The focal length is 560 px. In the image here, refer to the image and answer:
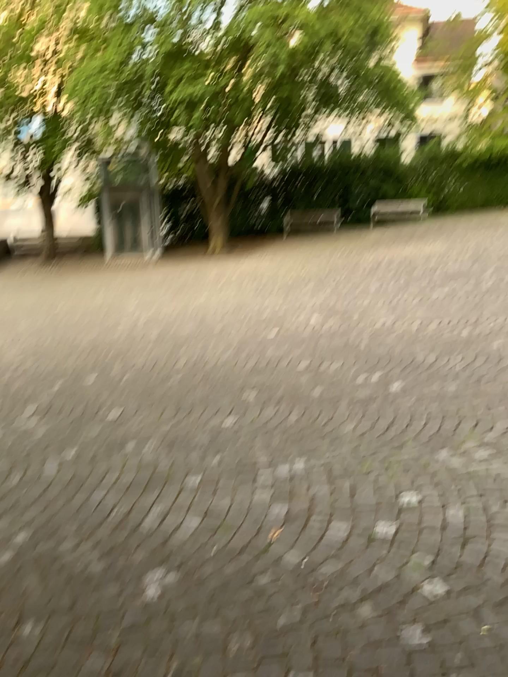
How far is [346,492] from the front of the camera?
3.04m

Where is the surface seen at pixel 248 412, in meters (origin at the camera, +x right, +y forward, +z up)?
(-0.05, 4.35, -0.59)

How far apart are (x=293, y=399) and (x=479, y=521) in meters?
2.04

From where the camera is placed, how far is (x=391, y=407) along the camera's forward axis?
418cm

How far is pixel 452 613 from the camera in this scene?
7.07 feet

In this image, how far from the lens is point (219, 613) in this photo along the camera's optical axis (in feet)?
7.48

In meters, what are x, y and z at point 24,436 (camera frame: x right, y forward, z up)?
(-1.76, 4.28, -0.76)

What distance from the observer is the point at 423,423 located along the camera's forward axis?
3838 mm

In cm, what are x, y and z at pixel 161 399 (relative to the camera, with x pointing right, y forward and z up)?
(-80, 484, -54)

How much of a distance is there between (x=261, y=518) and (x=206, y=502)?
0.36 metres

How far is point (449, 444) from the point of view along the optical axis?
11.4ft

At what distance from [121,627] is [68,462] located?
166cm

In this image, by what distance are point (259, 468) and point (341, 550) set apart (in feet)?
3.08

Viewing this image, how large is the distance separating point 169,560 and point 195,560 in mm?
126

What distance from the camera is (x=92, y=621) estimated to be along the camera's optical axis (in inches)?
90.6

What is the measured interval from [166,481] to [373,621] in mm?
1563

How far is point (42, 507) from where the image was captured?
320 centimetres

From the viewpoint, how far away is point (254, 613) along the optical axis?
2.26m
